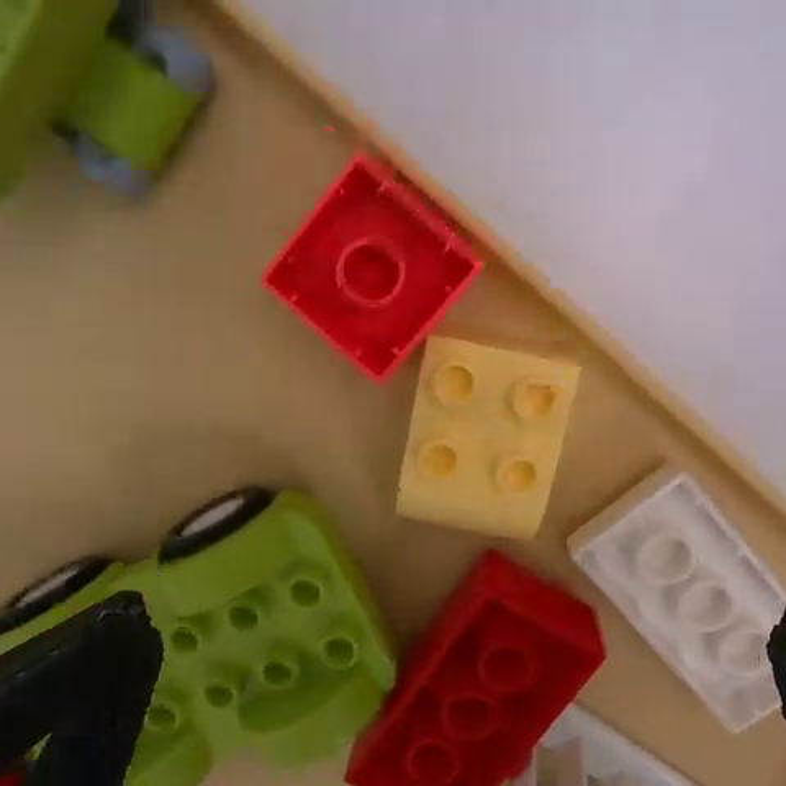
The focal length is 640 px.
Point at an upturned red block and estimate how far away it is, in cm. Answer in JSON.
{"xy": [374, 269], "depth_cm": 12.5}
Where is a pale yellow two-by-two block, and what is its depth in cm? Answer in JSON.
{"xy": [487, 436], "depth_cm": 13.2}
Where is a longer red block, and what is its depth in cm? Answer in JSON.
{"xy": [487, 677], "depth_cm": 14.5}
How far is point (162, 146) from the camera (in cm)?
13.0
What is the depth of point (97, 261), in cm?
14.9
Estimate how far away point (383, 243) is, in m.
0.122
